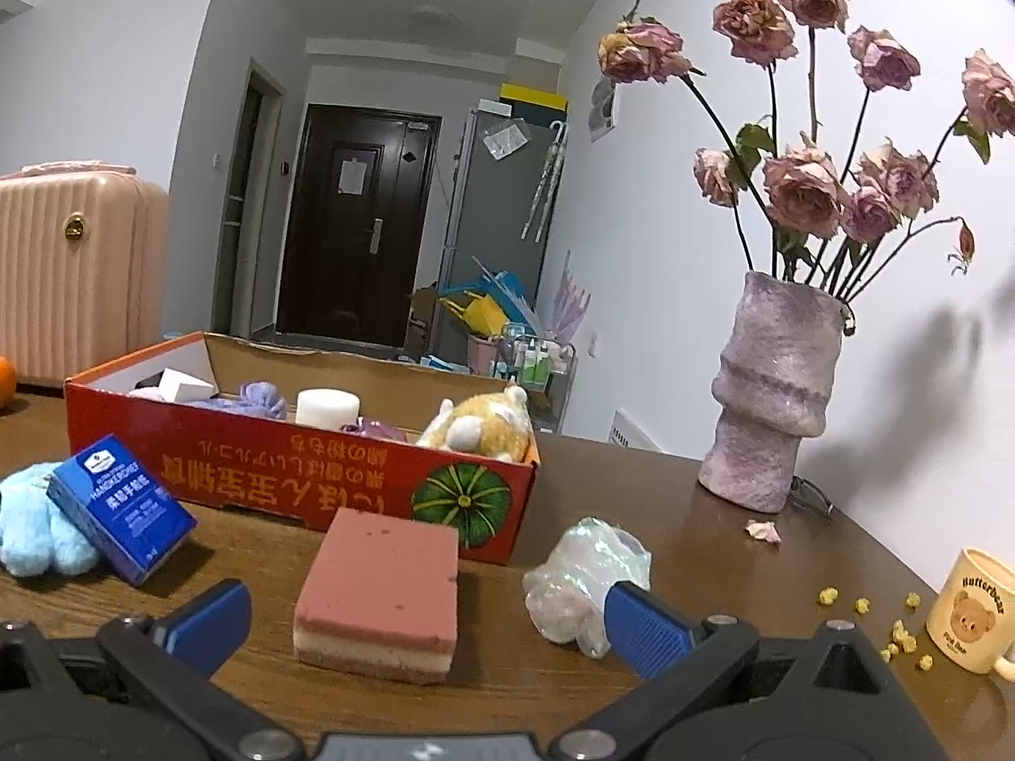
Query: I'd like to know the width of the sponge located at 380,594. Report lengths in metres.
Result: around 0.071 metres
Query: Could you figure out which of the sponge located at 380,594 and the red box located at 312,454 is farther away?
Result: the red box
